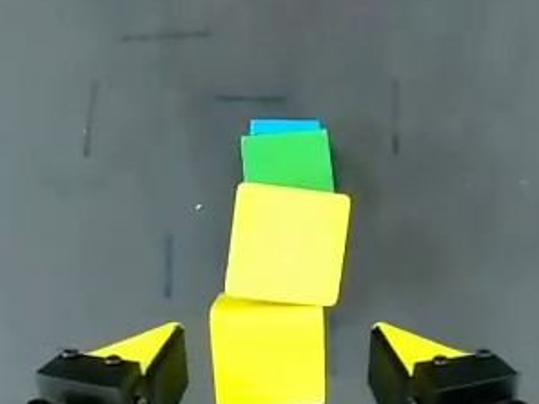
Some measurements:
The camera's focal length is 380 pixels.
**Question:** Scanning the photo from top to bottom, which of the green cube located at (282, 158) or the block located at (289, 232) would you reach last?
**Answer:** the block

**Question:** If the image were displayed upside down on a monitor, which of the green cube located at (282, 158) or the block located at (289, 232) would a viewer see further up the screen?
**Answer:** the block

